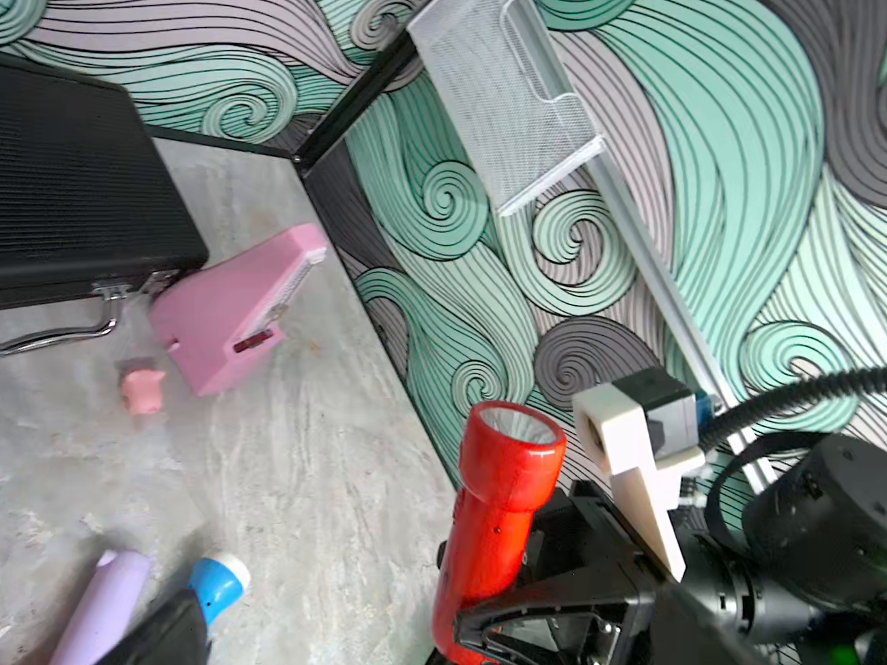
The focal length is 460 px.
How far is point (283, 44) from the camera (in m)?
0.615
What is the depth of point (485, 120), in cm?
61.2
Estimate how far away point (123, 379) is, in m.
0.435
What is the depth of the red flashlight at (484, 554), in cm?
21.3
